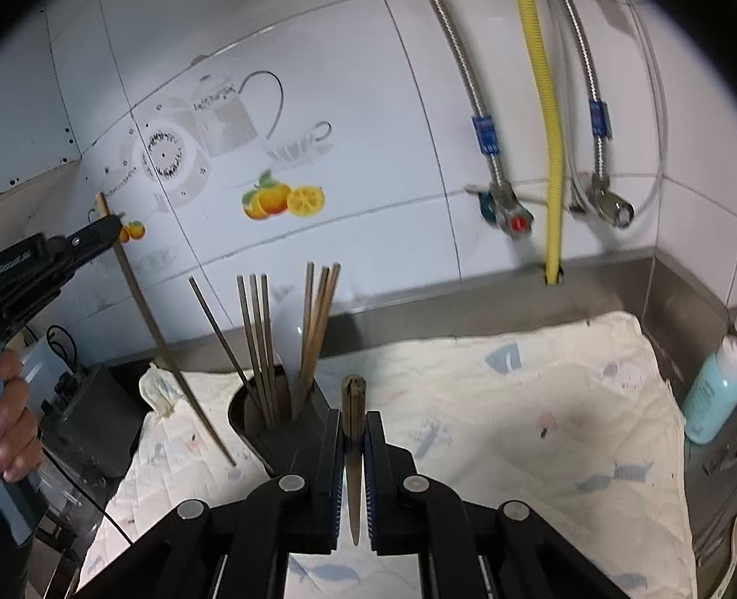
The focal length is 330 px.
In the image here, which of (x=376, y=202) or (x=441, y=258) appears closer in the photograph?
(x=376, y=202)

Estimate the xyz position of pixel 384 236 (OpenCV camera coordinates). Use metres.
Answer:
(0.019, -0.074, 0.381)

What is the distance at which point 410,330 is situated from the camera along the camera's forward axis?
41.5 cm

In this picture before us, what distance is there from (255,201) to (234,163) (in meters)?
0.054

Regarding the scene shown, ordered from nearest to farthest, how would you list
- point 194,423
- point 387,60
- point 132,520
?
point 387,60 → point 132,520 → point 194,423

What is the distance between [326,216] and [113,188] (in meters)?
0.320

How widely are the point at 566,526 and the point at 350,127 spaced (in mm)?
451

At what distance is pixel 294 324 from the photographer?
0.350 metres

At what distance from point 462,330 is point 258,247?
281mm

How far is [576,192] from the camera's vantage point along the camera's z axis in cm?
31.5

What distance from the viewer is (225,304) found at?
1.446ft

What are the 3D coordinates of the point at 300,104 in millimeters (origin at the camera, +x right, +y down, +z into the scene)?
(-69, -212, 300)

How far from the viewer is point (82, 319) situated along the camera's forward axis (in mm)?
472

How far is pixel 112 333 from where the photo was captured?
487 millimetres

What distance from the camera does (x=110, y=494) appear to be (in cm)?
35.4

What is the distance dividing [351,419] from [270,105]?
335 mm

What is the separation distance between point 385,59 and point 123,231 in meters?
0.417

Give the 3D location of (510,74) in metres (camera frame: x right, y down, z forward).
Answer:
(0.155, -0.246, 0.265)

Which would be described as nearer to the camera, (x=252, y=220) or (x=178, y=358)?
(x=252, y=220)

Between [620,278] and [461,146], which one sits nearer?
[461,146]

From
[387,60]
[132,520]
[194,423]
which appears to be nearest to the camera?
[387,60]

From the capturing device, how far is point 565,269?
1.172 feet

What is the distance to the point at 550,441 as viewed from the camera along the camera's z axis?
0.286 m
